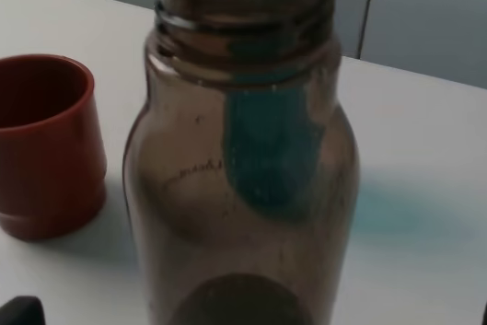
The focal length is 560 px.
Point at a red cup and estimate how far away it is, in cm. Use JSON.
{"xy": [5, 146], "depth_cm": 28.0}
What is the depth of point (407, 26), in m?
0.63
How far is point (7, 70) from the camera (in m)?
0.33
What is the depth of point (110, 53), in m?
0.53
